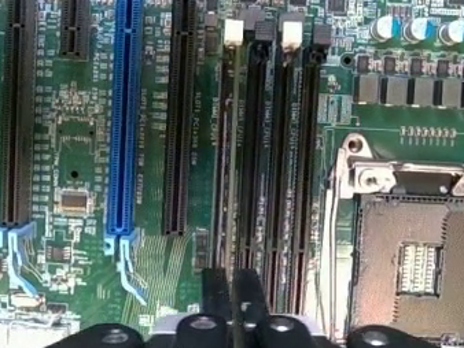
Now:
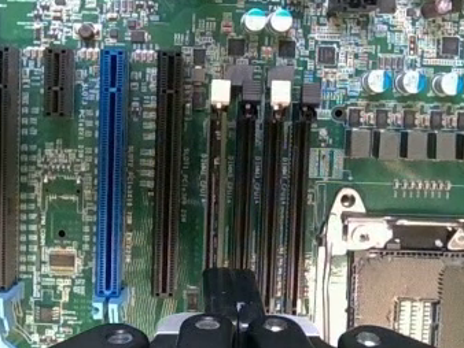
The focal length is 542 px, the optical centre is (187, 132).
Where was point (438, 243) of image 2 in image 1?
[443, 189]
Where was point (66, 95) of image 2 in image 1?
[82, 36]
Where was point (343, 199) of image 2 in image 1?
[351, 144]
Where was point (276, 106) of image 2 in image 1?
[287, 48]
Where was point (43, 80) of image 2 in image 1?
[59, 22]
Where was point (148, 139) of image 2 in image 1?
[161, 82]
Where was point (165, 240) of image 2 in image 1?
[176, 181]
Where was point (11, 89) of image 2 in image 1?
[28, 30]
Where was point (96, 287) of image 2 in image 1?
[108, 226]
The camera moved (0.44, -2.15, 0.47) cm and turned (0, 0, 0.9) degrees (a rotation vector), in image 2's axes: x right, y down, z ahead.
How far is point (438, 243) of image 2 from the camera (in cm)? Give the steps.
Same point in image 1: (443, 189)
Lens distortion: small
With the camera's turn undone = (443, 189) rotated by (0, 0, -0.9) degrees = (444, 185)
Parallax in y = 185 - 243 = -58 px
Pixels from centre = 185 - 132 = 53 px
Depth = (focal length * move down - pixels from centre * move ahead) / parallax = (542 * (-2.15) - 53 * 0.47) / (-58) = (-1165.3 - 24.91) / (-58) = -1190.21 / (-58) = 20.5 cm
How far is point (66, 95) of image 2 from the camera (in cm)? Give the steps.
Same point in image 1: (82, 36)
Lens distortion: small
With the camera's turn undone = (82, 36) rotated by (0, 0, -0.9) degrees = (81, 38)
Parallax in y = 38 - 95 = -57 px
Pixels from centre = 38 - 132 = -94 px
Depth = (focal length * move down - pixels from centre * move ahead) / parallax = (542 * (-2.15) - (-94) * 0.47) / (-57) = (-1165.3 - (-44.18)) / (-57) = -1121.12 / (-57) = 19.7 cm
